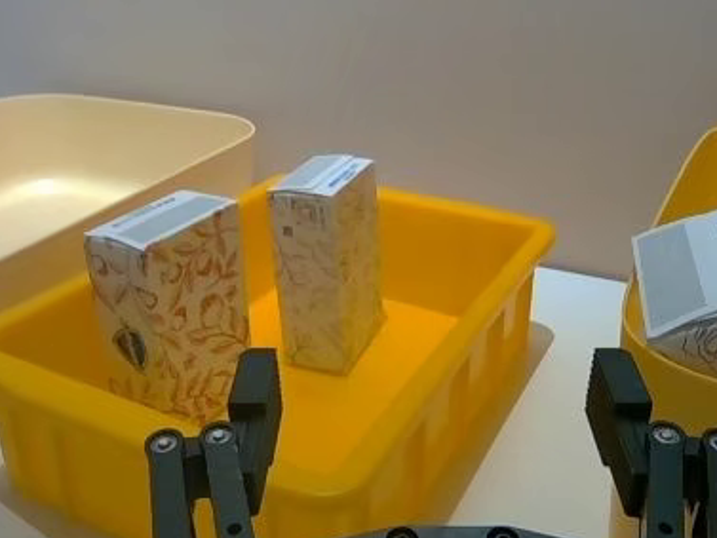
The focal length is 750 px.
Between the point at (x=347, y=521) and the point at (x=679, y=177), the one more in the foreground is the point at (x=347, y=521).
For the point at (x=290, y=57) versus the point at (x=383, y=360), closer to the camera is the point at (x=383, y=360).
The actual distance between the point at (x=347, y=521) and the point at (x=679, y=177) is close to 219 mm.
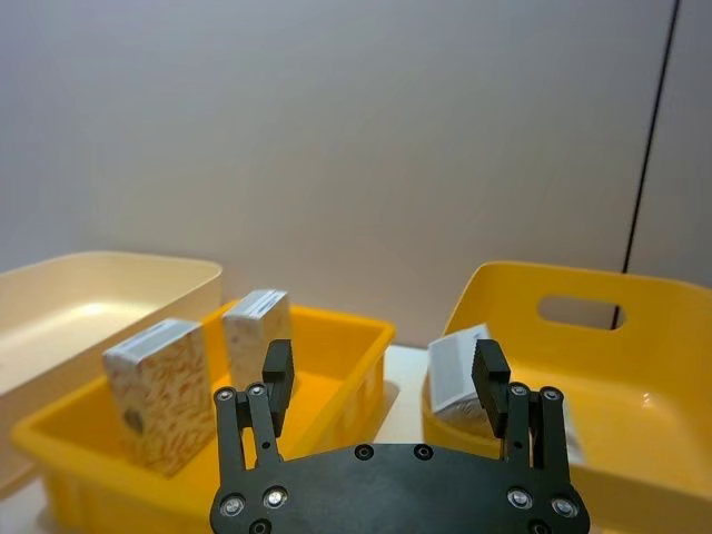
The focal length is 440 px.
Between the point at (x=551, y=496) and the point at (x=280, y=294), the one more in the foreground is the point at (x=551, y=496).
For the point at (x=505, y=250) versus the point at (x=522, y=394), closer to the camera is the point at (x=522, y=394).
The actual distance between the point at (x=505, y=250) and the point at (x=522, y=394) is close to 331 mm.
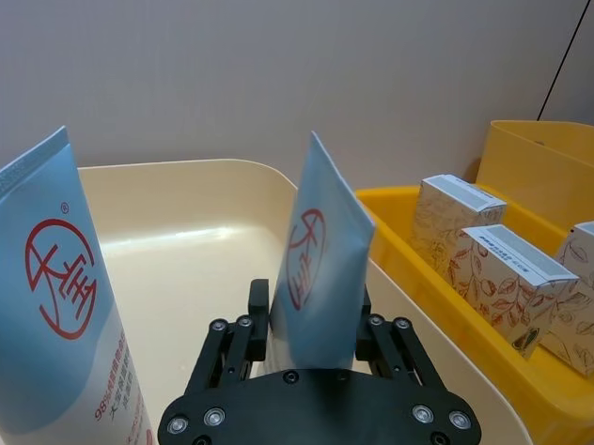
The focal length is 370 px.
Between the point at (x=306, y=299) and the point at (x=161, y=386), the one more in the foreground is the point at (x=306, y=299).
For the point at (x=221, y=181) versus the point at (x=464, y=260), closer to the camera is the point at (x=464, y=260).
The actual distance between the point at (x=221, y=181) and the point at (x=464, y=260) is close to 236 mm.
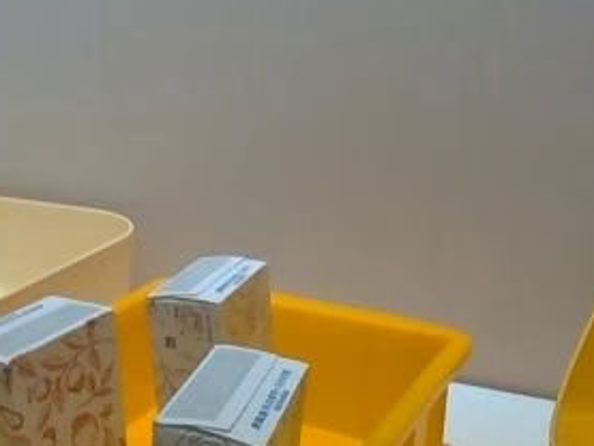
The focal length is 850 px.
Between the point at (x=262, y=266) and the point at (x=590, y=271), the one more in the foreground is the point at (x=262, y=266).
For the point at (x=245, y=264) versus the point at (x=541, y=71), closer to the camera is the point at (x=245, y=264).
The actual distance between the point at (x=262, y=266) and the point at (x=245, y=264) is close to 8 mm.
